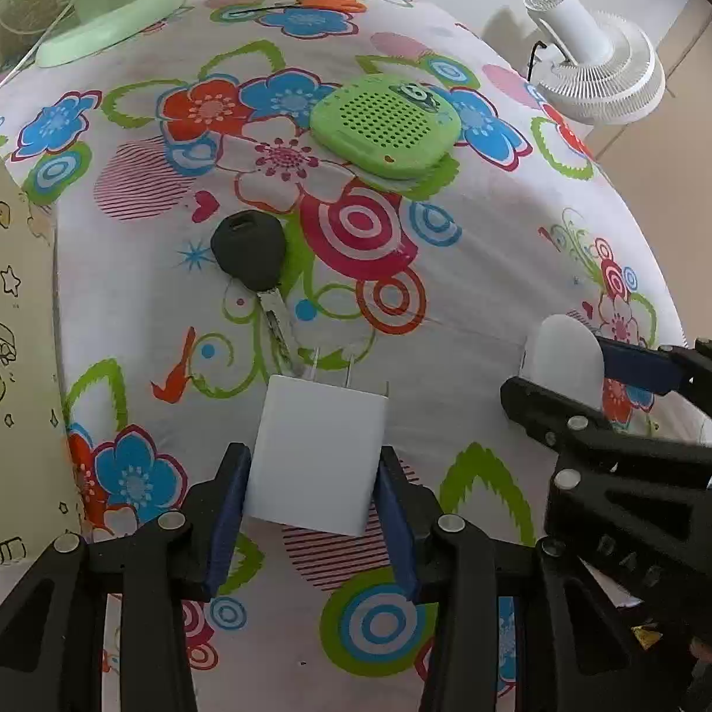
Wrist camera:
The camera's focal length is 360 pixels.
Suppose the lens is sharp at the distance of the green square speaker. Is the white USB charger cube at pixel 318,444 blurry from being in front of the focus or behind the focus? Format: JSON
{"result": "in front of the focus"}

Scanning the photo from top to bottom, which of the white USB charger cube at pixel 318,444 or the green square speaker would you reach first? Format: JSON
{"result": "the green square speaker"}

